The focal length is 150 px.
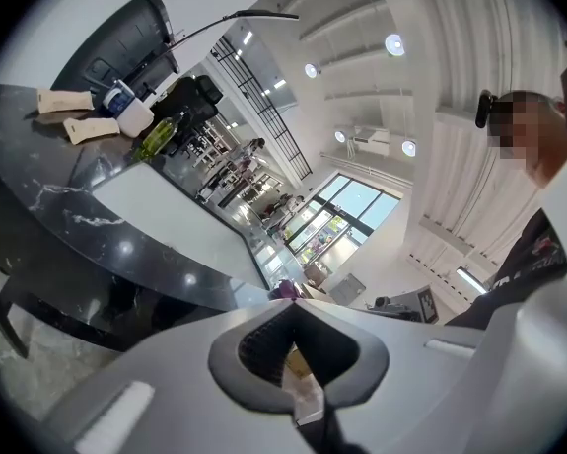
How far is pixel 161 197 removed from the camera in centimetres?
29.1

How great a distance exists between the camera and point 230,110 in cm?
405.9

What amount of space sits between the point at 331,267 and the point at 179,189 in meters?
4.296

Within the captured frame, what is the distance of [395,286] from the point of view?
2.917 m

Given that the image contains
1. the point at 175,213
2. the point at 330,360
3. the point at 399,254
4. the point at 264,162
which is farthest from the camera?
the point at 264,162

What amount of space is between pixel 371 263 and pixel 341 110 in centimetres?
523.7

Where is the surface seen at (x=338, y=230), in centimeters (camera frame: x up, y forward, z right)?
(-11.5, 465.0, 179.6)

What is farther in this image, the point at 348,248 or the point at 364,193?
the point at 364,193

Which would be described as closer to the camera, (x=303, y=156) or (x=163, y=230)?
(x=163, y=230)

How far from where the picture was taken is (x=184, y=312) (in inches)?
6.11

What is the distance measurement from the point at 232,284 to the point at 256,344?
230 millimetres

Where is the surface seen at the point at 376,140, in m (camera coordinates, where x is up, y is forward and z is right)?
(2.899, 4.024, 3.061)

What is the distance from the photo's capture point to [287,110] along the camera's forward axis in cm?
454.6

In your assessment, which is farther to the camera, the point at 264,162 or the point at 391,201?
the point at 264,162

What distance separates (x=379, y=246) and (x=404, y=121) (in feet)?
11.650

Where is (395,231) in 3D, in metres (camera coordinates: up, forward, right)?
(-0.128, 3.501, 3.107)

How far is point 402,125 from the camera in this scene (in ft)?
9.651

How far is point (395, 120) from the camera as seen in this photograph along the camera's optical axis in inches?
119.21

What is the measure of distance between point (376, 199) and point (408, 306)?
520.4 cm

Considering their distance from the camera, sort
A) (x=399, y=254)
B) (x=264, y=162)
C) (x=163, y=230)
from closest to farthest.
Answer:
(x=163, y=230), (x=399, y=254), (x=264, y=162)

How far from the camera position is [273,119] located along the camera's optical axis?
4.814m

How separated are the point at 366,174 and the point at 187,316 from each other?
19.695 feet

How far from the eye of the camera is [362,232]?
13.689ft
